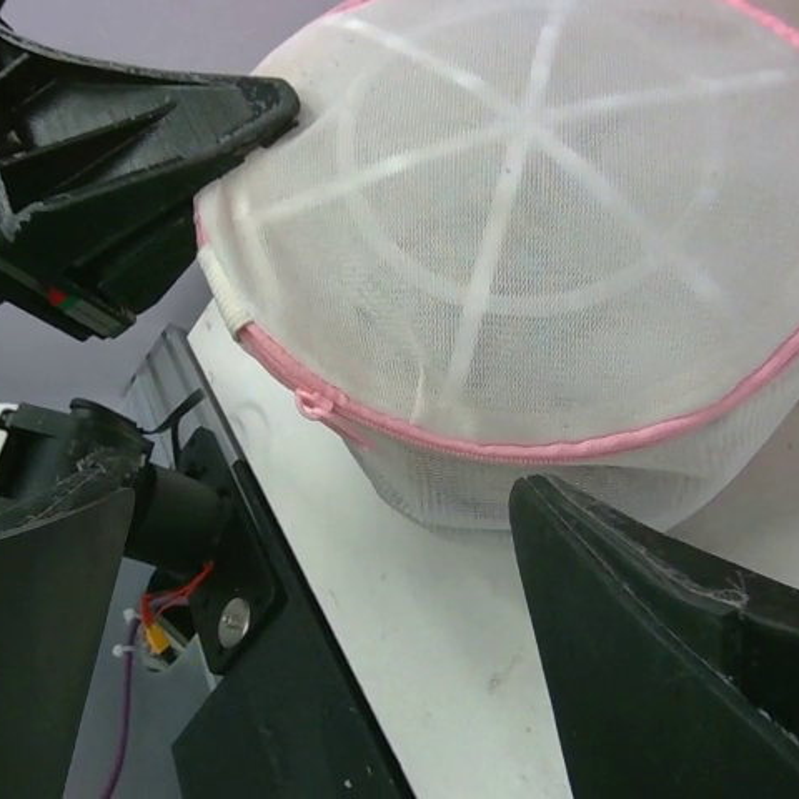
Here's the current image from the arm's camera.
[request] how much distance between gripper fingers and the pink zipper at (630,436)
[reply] The gap is 2.9 in.
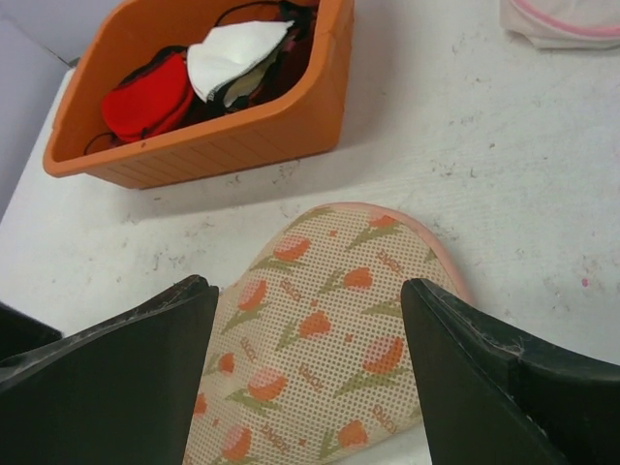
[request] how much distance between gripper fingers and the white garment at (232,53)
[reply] The gap is 15.3 in.
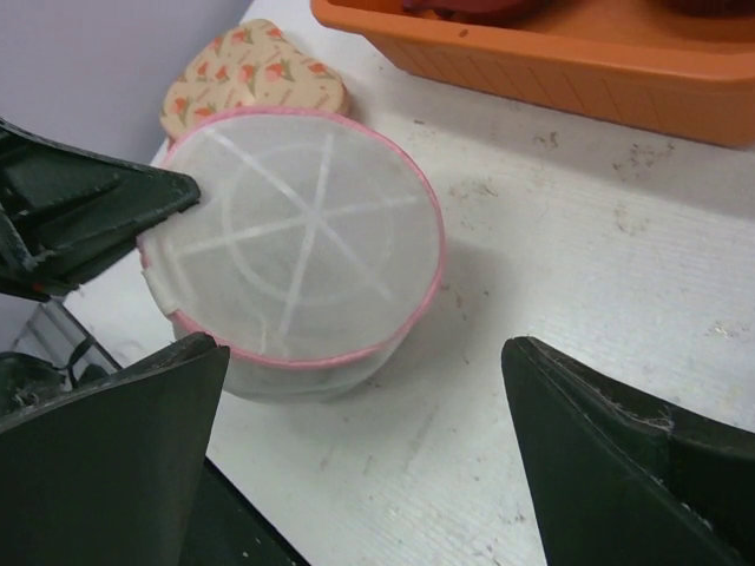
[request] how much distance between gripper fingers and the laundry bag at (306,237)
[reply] The gap is 5.0 in.
